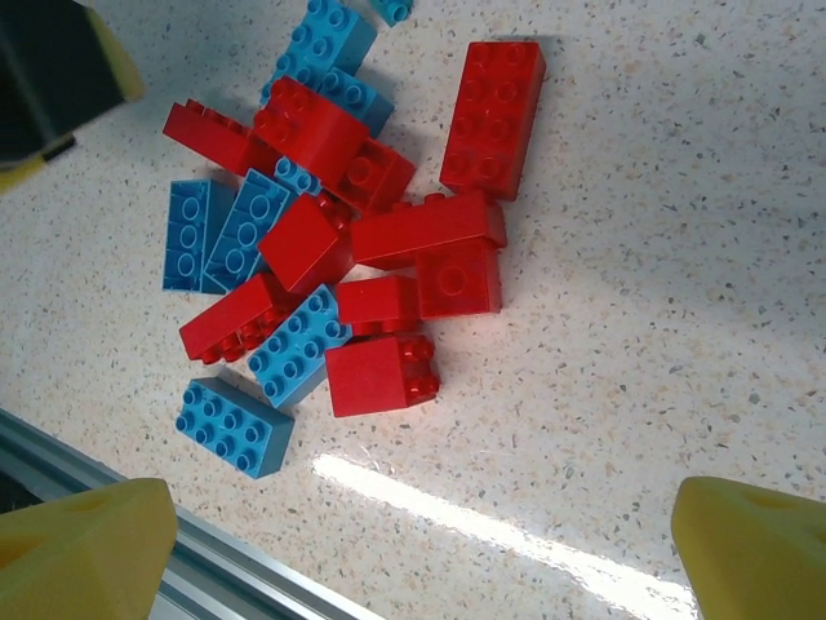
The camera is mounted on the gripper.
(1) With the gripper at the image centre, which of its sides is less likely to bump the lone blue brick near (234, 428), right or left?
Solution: right
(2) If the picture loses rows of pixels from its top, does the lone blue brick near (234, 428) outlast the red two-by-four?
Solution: yes
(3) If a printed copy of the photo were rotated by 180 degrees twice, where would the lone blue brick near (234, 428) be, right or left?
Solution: left
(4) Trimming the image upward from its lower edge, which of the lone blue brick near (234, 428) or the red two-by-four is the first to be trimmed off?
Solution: the lone blue brick
